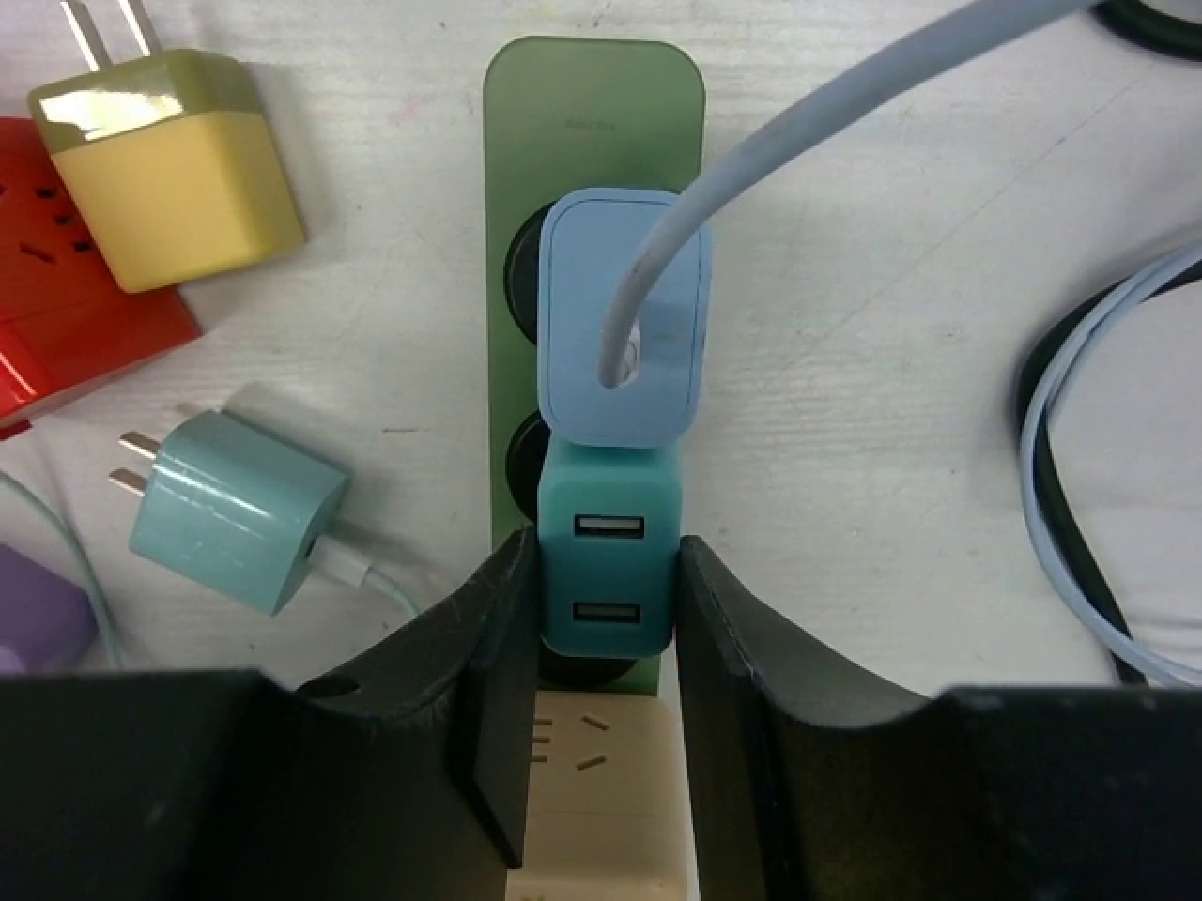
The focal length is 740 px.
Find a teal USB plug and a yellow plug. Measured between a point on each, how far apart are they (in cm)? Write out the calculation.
Teal USB plug: pixel (607, 498), depth ≈ 12.7 cm
Yellow plug: pixel (160, 145), depth ≈ 15.7 cm
Offset across the image ≈ 12.2 cm
Depth offset = 15.7 − 12.7 = 3.0 cm
Distance = √(offset across the image² + depth offset²) = √(12.2² + 3.0²) = 12.6 cm
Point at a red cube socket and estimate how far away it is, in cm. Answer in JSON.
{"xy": [72, 329], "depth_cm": 15.7}
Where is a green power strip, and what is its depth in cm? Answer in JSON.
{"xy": [583, 111], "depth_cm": 14.4}
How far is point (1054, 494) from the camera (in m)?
0.196
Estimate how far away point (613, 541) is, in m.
0.129
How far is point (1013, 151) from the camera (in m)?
0.174
